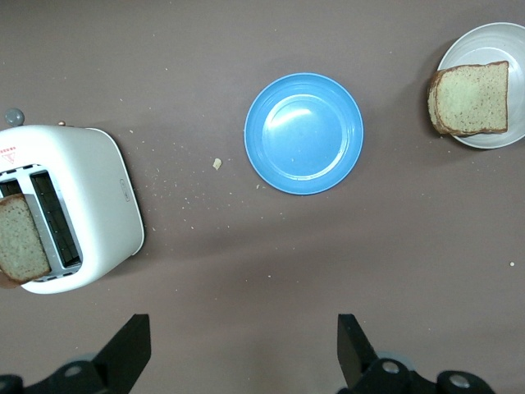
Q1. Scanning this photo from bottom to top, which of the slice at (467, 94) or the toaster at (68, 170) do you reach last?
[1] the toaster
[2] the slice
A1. 2

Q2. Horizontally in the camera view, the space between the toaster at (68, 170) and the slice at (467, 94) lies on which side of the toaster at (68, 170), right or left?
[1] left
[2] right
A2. 2

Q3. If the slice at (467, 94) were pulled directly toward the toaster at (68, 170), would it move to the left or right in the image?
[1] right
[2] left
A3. 2

